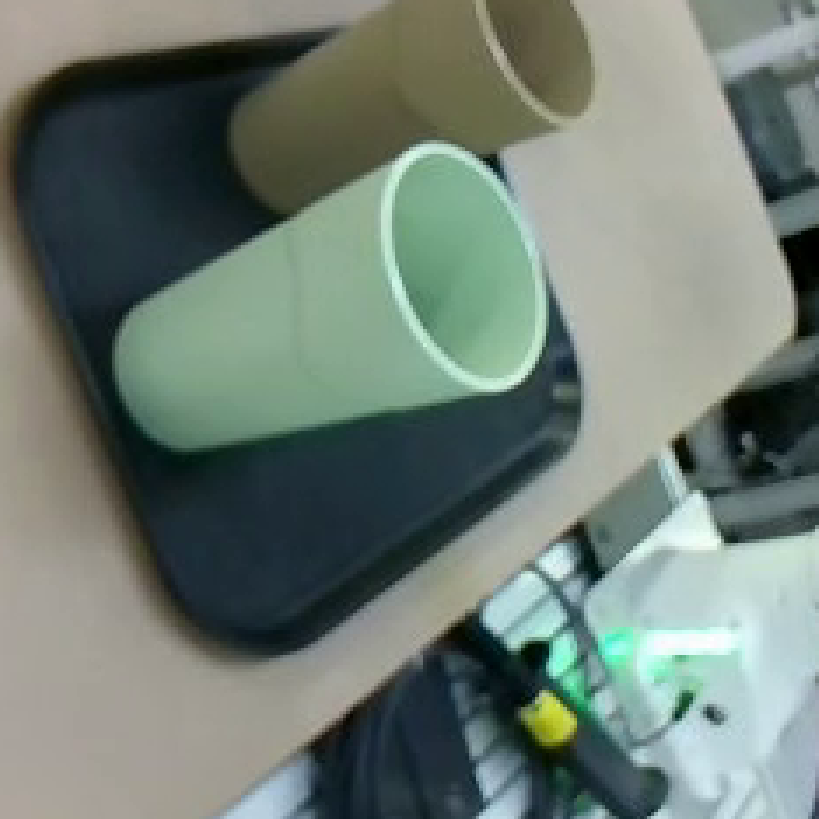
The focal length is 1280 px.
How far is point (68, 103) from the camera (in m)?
0.51
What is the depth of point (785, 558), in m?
0.97
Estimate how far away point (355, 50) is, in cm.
53.0
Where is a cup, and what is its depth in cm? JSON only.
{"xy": [477, 64], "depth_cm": 49.7}
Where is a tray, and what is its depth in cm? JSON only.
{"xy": [274, 537], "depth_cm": 54.8}
